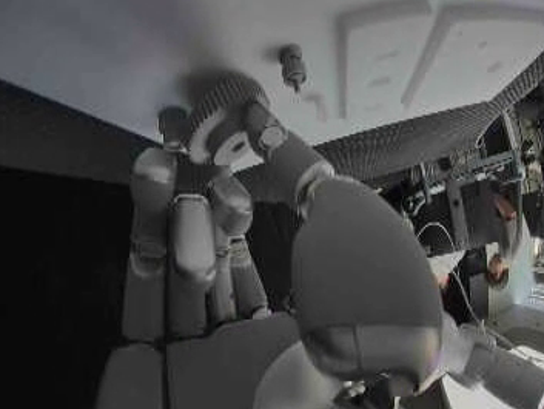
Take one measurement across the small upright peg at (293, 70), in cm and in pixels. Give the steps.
Actual span ≈ 2.2 cm
Edge pixels: (287, 46), (298, 91)
Span in pixels = √((298 - 287)² + (91 - 46)²) = 46 px
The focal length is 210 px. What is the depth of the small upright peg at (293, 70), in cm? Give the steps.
Depth = focal length × actual span / span in pixels = 210 × 2.2 / 46 = 10.0 cm
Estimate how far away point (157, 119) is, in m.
0.140
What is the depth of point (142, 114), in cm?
12.9
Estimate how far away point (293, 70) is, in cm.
10.3
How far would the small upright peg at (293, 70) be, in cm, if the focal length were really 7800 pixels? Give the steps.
Depth = focal length × actual span / span in pixels = 7800 × 2.2 / 46 = 373.0 cm
